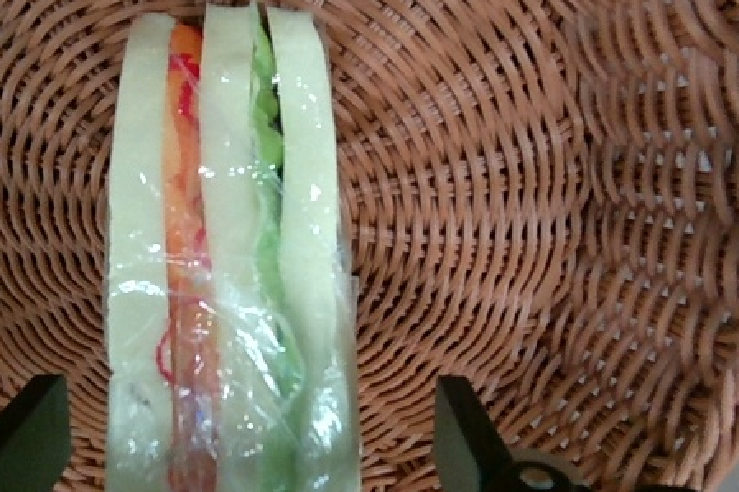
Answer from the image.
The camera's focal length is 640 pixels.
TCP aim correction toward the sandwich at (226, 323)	Left by 0.1 inches and up by 1.2 inches
